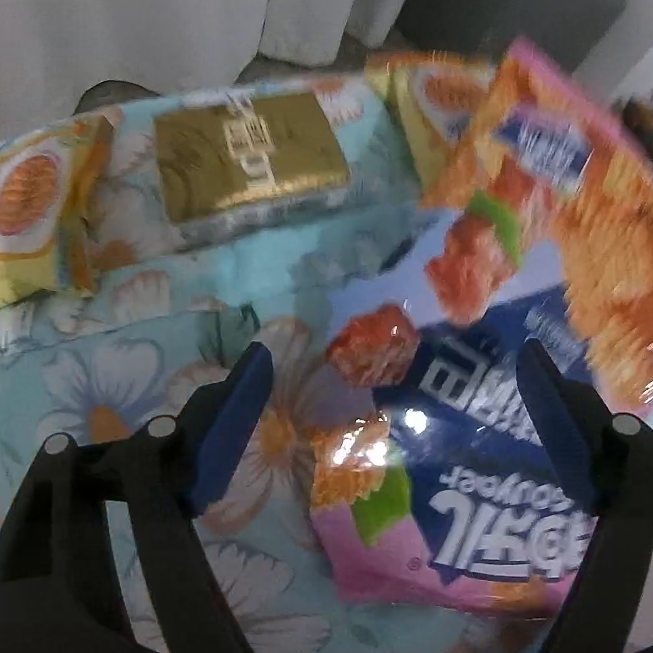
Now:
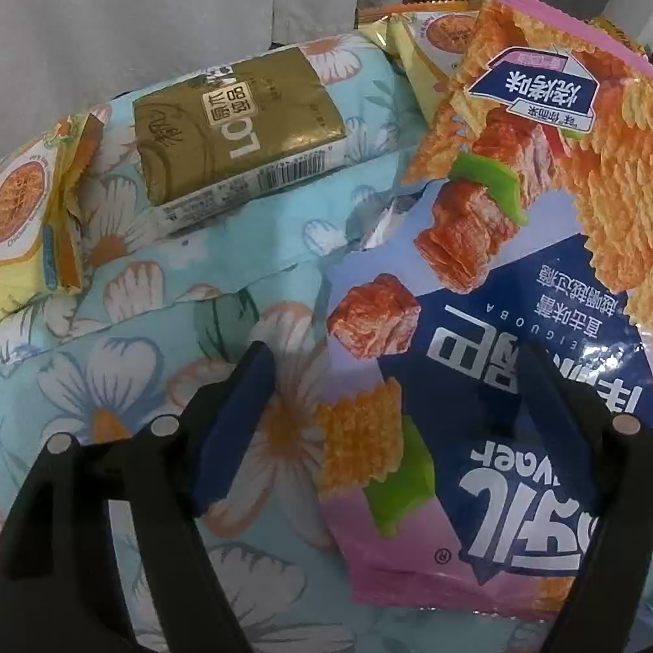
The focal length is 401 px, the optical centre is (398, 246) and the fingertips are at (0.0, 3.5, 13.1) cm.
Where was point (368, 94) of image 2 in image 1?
[366, 141]
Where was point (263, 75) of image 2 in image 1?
[280, 114]
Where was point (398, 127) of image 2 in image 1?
[391, 177]
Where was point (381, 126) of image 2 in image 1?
[376, 174]
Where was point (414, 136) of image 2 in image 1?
[405, 186]
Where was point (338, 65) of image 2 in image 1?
[342, 109]
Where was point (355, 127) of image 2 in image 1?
[354, 172]
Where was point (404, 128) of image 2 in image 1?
[396, 178]
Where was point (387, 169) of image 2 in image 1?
[385, 212]
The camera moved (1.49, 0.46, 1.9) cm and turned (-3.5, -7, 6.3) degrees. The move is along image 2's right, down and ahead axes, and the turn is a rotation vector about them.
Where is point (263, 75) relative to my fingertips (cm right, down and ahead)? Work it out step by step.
Same point in image 1: (280, 114)
Lens distortion: too large to triangulate
Depth ≈ 13.7 cm
Right of the camera ≈ -5.1 cm
Down from the camera ≈ -6.5 cm
Offset = (right, down, depth) - fingertips = (-5.1, -6.5, 13.7) - (0.0, 3.5, 13.1) = (-5.1, -10.0, 0.6) cm
Between the fingers? no
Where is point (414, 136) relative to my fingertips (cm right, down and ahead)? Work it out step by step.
Same point in image 1: (405, 186)
Lens distortion: small
Without the rotation = (405, 186) rotated by (3.5, 7, -6.3) degrees = (446, 157)
Disparity in x = 446 - 414 = 32 px
Pixels from centre = 446 - 398 = 48 px
Depth = (focal length × move right - pixels from centre × move ahead) / disparity = (401 × 1.49 - 48 × 1.9) / 32 = (597.49 - 91.2) / 32 = 506.29 / 32 = 15.8 cm
Right of the camera ≈ 0.6 cm
Down from the camera ≈ -4.5 cm
Offset = (right, down, depth) - fingertips = (0.6, -4.5, 15.8) - (0.0, 3.5, 13.1) = (0.6, -8.0, 2.7) cm
Between the fingers? no
